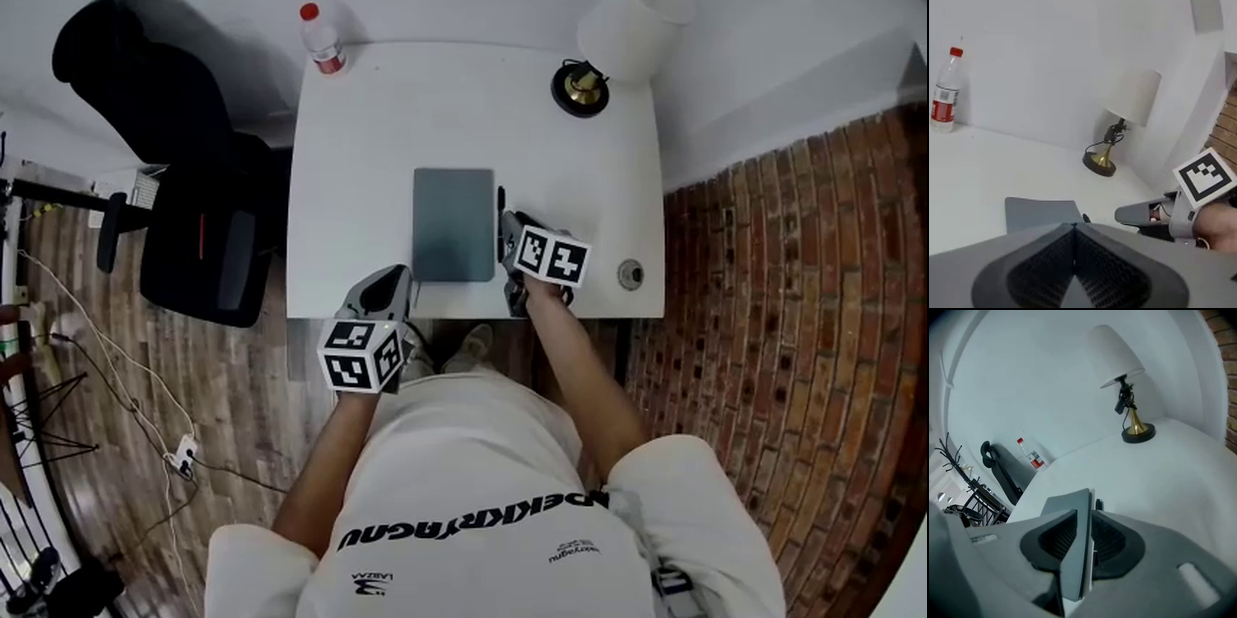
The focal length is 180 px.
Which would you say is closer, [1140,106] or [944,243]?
[944,243]

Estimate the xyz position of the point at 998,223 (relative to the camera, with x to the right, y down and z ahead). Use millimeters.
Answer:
(-143, 122, 278)

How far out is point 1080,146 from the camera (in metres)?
0.72

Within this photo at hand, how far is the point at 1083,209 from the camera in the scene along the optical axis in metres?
0.41

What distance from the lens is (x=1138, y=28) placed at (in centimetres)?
55.9

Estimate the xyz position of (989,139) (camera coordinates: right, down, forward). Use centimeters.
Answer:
(-28.9, -4.1, 49.9)

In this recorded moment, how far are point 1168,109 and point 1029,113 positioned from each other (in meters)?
0.62

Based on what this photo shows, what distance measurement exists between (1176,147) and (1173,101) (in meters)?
0.21

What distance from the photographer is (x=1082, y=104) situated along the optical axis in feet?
2.08

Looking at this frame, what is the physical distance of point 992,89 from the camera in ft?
1.60

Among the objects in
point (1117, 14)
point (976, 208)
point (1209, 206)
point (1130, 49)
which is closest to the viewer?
point (1209, 206)

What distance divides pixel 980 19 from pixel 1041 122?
386mm

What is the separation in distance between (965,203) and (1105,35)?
0.64 meters

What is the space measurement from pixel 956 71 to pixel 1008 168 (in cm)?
28.8

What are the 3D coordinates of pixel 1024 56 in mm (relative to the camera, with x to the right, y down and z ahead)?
(-182, -300, 474)

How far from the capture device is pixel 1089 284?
0.304 feet

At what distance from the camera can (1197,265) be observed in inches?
2.24

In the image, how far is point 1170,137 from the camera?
0.75 meters

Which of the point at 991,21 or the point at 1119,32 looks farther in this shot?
the point at 1119,32

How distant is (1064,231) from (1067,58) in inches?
22.14

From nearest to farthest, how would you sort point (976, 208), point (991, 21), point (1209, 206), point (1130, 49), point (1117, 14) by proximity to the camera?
1. point (1209, 206)
2. point (976, 208)
3. point (991, 21)
4. point (1117, 14)
5. point (1130, 49)

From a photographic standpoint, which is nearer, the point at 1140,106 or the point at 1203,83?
the point at 1140,106

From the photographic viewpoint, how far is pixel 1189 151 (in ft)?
2.61
